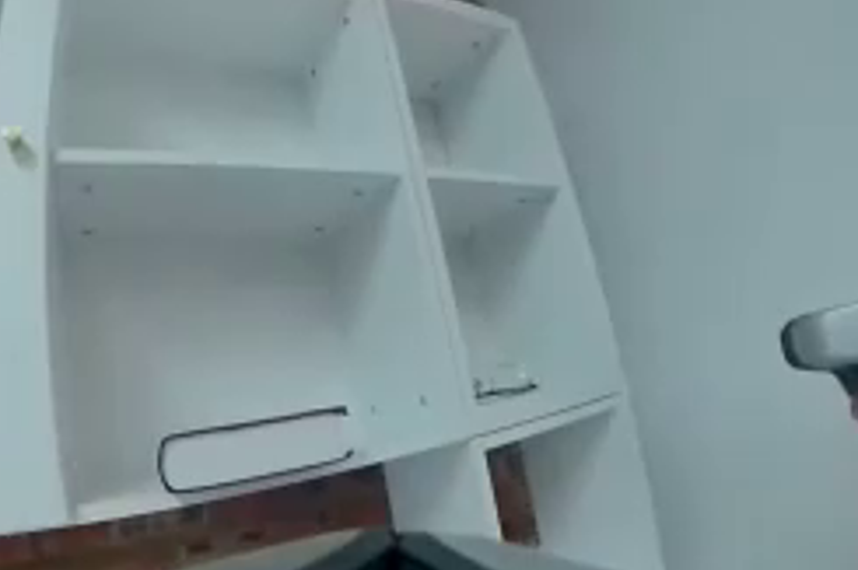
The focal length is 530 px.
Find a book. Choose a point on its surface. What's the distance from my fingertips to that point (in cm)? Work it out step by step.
Where the fingertips would meet: pixel (425, 509), depth ~ 11.0 cm
Book: pixel (253, 449), depth ~ 40.5 cm
Ahead = object depth - fingertip depth = 40.5 - 11.0 = 29.5 cm
Right of the fingertips ~ -11.6 cm
Down from the fingertips ~ 9.3 cm
Straight-line distance = sqrt(ahead**2 + right**2 + down**2) = sqrt(29.5**2 + (-11.6)**2 + 9.3**2) = 33.0 cm
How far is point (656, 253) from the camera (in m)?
0.962
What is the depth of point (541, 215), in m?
0.811
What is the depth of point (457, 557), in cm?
9.7
